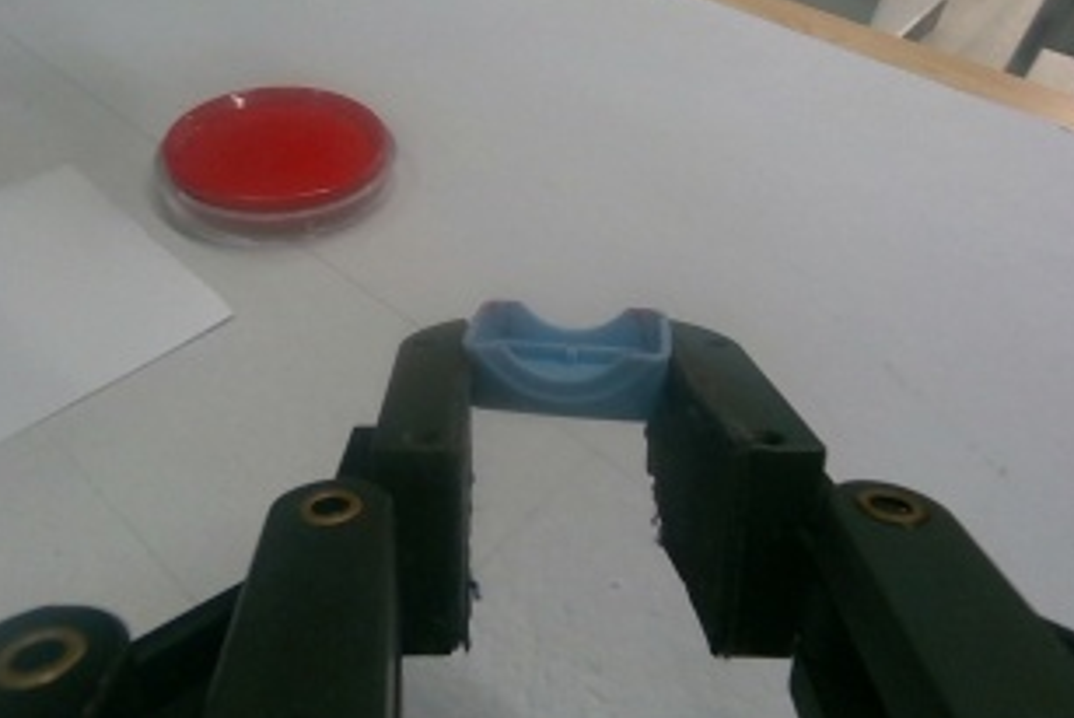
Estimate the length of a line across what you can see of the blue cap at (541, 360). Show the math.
Physical size ~ 2.4 cm
Opposite edges: (469, 356), (665, 367)
Apparent size = sqrt((665 - 469)**2 + (367 - 356)**2) = 196 px
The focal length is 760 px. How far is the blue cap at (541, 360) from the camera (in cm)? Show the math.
Distance from the camera = focal length * physical size / apparent size = 760 * 2.4 / 196 = 9.3 cm
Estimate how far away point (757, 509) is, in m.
0.073
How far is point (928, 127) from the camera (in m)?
0.327
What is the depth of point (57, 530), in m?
0.168
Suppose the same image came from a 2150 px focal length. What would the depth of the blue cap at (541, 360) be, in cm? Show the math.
Distance from the camera = focal length * physical size / apparent size = 2150 * 2.4 / 196 = 26.3 cm
